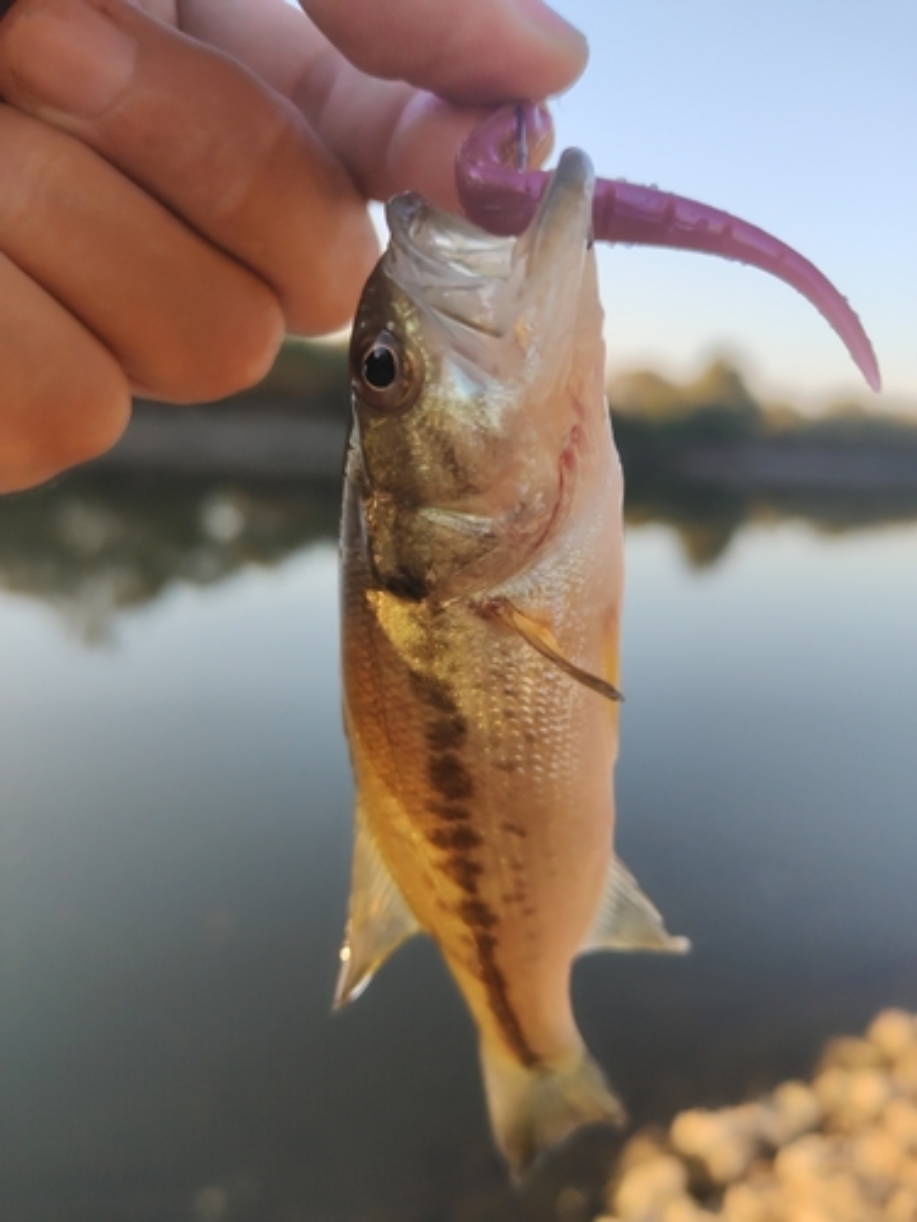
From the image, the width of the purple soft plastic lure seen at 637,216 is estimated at 8 mm.
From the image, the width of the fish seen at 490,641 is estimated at 39 mm.
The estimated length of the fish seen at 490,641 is 136 mm.
